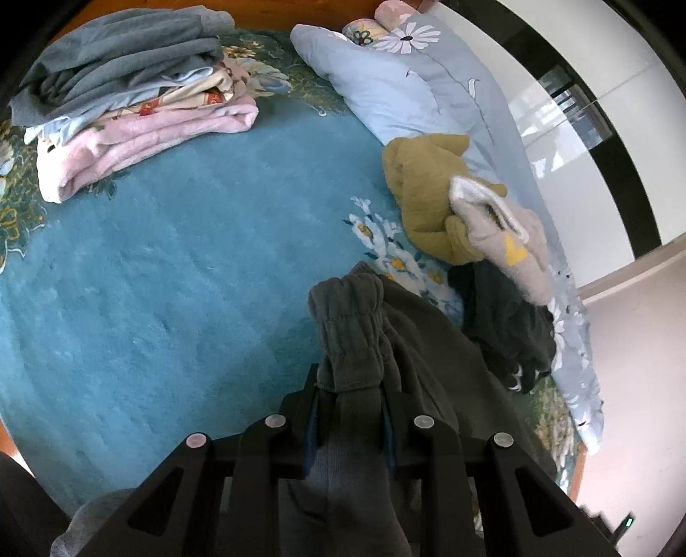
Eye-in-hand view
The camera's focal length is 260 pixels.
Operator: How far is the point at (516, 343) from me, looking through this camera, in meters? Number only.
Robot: 0.352
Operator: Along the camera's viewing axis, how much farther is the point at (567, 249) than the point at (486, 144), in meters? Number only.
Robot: 0.603
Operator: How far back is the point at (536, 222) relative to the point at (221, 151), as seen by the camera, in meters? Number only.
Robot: 0.153
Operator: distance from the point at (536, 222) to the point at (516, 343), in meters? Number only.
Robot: 0.270
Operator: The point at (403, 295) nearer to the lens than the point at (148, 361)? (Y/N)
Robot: N
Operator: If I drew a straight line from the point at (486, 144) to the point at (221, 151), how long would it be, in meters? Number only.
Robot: 0.866
